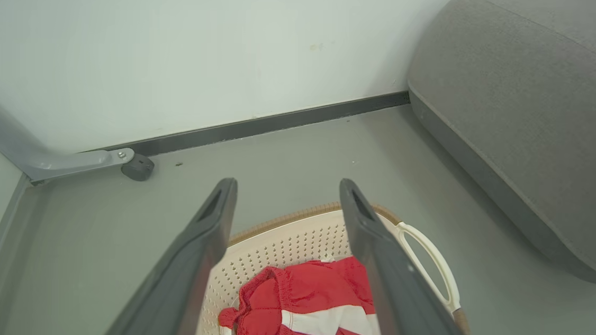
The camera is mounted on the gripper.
Distance of the clothing at (311, 309) from camera < 12 inches? Write 1 for yes and 0 for no.
0
How far into the scene is point (400, 196), counting from the camera? Roughly is fine.
22 inches
Depth-wise, which is further back, point (323, 239) or point (287, 332)?
point (323, 239)
Is point (369, 169) further away from the camera than point (514, 201)? Write 1 for yes and 0 for no.
1
Judging from the image, how far is point (369, 169) from point (287, 332)? Roughly is fine.
15 inches
How far away from the viewer does point (544, 331) sit? Roughly is fine.
16 inches
